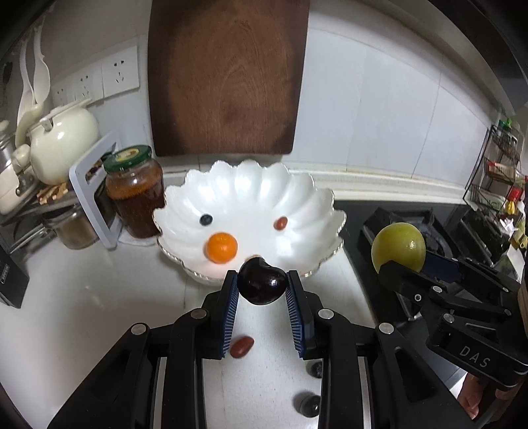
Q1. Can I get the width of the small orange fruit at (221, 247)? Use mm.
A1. 46 mm, roughly.

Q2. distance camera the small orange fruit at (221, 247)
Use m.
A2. Its depth is about 0.268 m.

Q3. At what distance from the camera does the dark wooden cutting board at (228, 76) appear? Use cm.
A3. Estimated at 26.6 cm.

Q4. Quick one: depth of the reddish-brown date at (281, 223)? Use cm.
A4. Roughly 33.7 cm.

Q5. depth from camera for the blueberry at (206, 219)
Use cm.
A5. Depth: 33.6 cm.

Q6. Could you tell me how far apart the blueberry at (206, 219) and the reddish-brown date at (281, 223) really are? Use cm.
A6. Around 12.7 cm.

